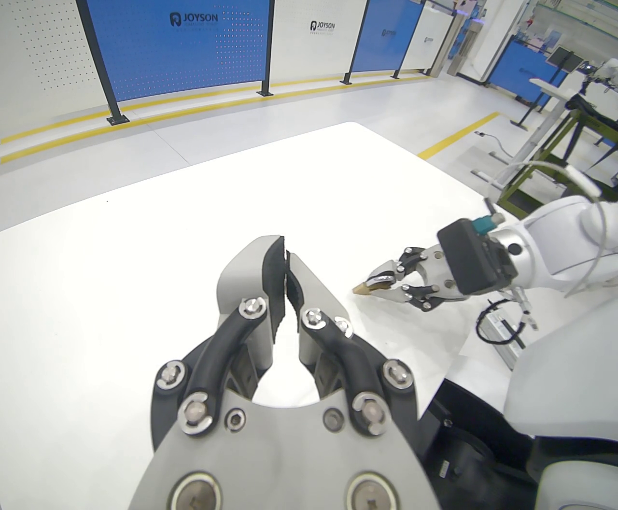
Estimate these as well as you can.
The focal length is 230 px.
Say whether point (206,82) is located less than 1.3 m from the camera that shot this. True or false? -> False.
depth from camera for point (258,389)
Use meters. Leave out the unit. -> 0.26
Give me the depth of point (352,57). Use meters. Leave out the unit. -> 2.91
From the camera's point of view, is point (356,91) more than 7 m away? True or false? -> False.
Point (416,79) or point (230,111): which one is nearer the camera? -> point (230,111)
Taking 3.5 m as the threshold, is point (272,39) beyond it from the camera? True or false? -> False.
